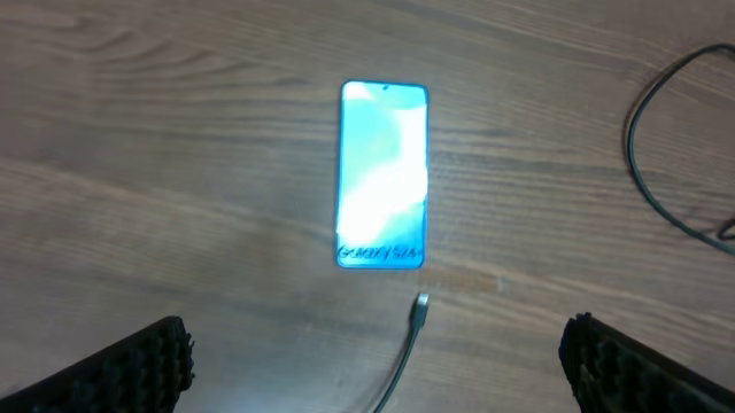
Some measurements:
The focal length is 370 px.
How far do the arm's fingertips sit from the phone at [384, 131]?
1. 240 mm
2. 136 mm
1.
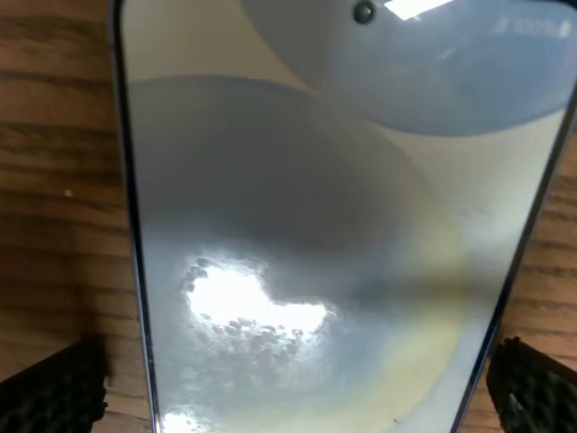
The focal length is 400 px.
How far do the arm's fingertips sit from the phone at [345, 127]?
1. 36 mm
2. 57 mm
2.
